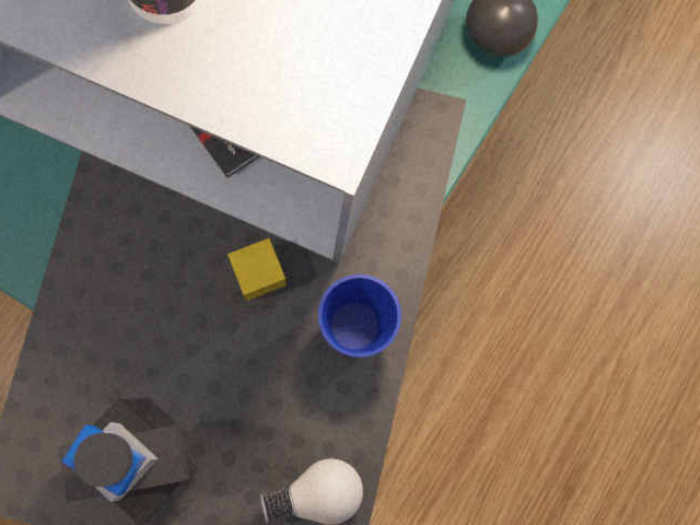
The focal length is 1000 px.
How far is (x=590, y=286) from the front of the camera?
1.61 meters

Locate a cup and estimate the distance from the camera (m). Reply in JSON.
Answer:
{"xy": [359, 315], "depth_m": 0.899}

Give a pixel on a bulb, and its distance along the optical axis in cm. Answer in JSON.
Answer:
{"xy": [318, 494], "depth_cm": 82.2}

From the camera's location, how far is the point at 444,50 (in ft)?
3.13

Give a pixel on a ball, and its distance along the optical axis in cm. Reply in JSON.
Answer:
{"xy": [501, 26], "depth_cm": 89.6}

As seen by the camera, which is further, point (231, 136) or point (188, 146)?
point (188, 146)

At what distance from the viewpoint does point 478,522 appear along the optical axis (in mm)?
1532

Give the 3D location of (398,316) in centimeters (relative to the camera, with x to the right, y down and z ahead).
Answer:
(4.0, 4.5, 82.5)

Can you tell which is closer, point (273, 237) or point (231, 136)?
point (231, 136)

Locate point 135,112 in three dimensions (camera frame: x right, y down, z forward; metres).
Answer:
(-0.197, -0.138, 0.920)

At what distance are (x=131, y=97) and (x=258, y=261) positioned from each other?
0.24 meters

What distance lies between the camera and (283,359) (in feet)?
2.93

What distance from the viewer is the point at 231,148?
90.3cm

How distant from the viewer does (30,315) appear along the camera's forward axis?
1555 millimetres

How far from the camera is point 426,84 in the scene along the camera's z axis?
0.95 metres

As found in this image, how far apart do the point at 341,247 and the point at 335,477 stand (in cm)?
19.0

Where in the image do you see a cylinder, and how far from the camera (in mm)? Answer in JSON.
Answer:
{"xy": [103, 459], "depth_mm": 699}

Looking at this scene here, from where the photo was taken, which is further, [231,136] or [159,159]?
[159,159]

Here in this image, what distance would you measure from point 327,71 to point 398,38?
5.4 centimetres

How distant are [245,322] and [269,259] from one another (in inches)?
2.62

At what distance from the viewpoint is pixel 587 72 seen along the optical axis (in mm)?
1673
